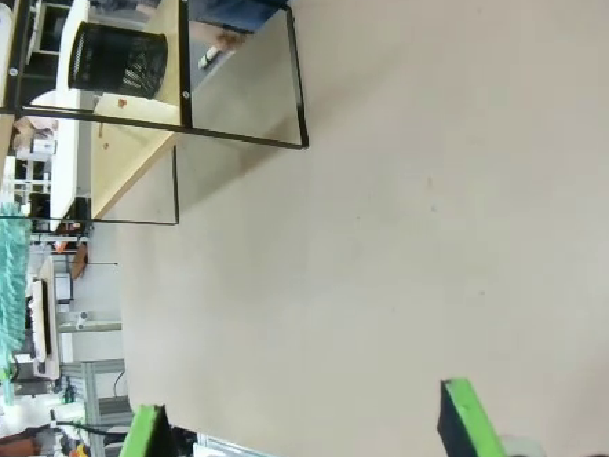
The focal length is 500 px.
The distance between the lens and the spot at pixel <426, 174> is 17.1 inches.
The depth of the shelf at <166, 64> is 20.9 inches.
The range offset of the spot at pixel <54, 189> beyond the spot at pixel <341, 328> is 61.8 inches.
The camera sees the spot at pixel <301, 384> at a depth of 22.6 inches.
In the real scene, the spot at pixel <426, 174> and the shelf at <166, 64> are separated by 12.4 inches, point to point.
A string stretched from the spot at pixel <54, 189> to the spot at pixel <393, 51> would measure 80.4 inches.
